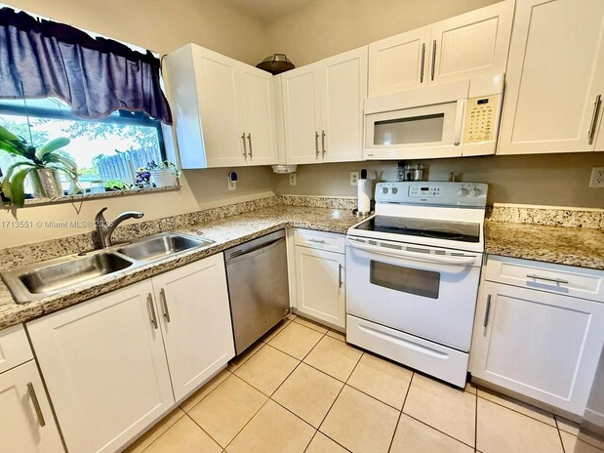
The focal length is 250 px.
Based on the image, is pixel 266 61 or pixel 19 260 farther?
pixel 266 61

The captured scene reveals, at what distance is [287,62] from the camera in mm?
2200

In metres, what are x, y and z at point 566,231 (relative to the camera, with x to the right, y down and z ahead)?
(1.50, 0.03, 1.46)

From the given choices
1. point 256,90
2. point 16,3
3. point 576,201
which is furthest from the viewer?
point 256,90

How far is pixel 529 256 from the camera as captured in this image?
3.98ft

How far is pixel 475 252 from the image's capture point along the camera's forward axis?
129cm

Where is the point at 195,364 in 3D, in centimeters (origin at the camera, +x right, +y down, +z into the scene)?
(-62, 80, 148)

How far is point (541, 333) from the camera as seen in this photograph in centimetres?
127

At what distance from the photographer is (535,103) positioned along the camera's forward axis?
4.36 ft

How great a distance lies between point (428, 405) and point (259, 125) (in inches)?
87.6

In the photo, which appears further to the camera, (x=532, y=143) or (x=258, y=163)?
(x=258, y=163)

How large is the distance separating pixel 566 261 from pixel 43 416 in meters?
2.21

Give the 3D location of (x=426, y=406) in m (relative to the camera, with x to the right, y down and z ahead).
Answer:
(0.70, 1.01, 1.44)

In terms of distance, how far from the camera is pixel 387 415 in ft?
4.59

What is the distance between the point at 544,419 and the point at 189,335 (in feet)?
6.34

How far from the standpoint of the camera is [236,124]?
1.92m

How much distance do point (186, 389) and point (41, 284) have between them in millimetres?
922

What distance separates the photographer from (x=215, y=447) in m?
1.27

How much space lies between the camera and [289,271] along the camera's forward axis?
6.90 ft

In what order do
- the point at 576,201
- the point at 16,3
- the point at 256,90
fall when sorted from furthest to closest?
the point at 256,90 > the point at 576,201 > the point at 16,3

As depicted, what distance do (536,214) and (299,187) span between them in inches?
72.7

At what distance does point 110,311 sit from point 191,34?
6.52 feet
